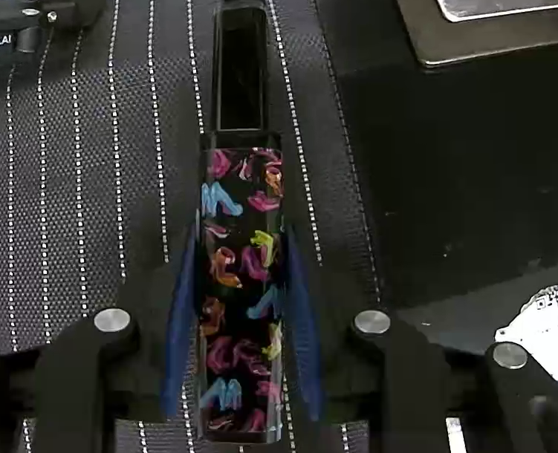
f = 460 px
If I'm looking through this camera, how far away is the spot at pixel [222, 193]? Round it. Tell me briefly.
About 4 inches from the camera.
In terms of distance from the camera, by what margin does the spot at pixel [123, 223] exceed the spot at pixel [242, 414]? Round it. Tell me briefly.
3 inches, approximately.
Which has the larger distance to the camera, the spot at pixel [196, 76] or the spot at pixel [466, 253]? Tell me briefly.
Probably the spot at pixel [196, 76].
